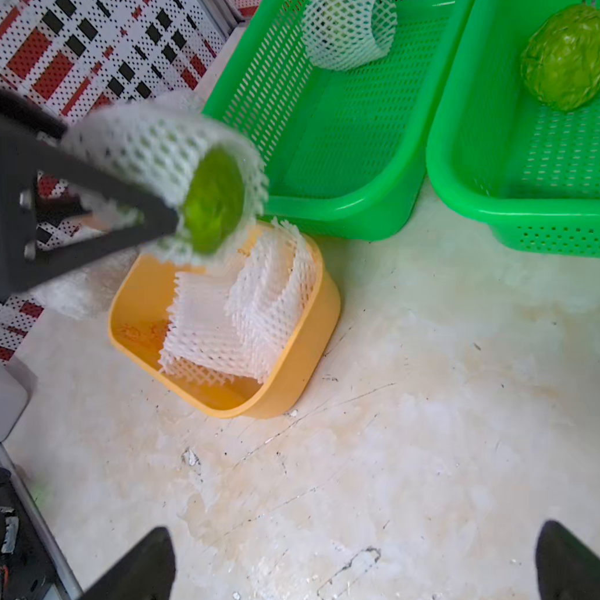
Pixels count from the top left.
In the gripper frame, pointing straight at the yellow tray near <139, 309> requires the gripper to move down.
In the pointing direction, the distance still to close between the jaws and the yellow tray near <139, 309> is 34 centimeters.
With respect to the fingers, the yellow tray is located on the left.
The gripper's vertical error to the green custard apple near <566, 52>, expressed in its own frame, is 13 centimeters up.
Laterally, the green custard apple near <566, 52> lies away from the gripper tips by 17 centimeters right.
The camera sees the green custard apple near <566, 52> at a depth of 31 centimeters.
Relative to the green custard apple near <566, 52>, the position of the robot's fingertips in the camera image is lower.
